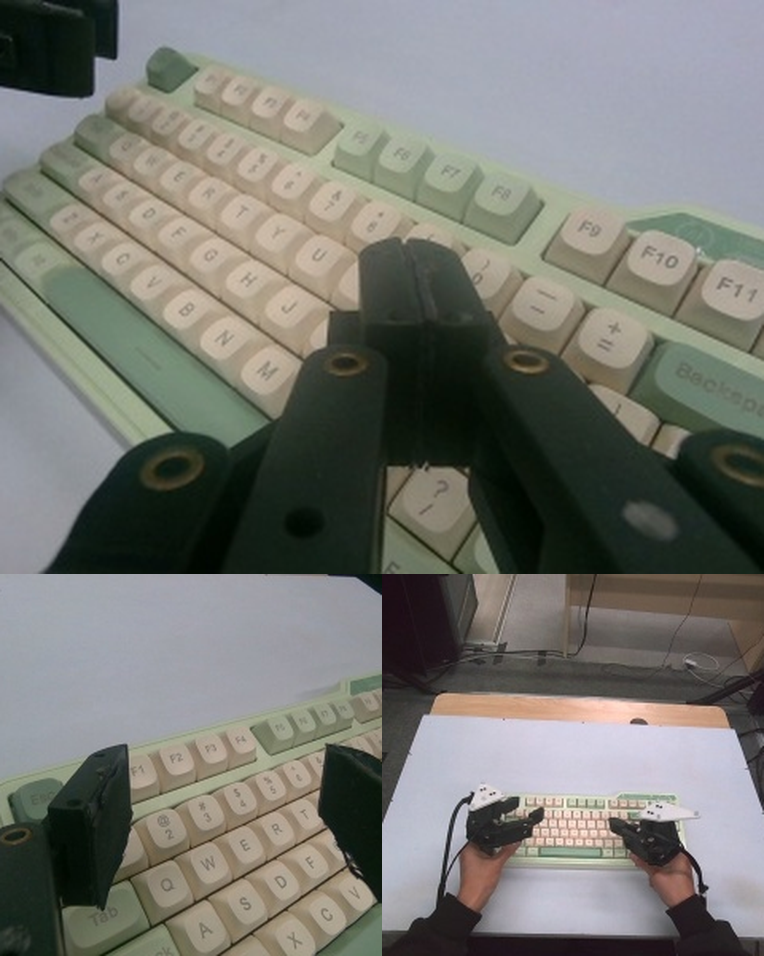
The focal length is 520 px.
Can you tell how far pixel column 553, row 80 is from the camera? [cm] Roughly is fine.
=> I'd estimate 25 cm.
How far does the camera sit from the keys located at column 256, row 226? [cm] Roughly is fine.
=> Estimated at 18 cm.
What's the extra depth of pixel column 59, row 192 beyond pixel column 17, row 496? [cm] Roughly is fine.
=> Pixel column 59, row 192 sits 4 cm further back.
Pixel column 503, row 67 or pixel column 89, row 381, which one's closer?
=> That would be pixel column 89, row 381.
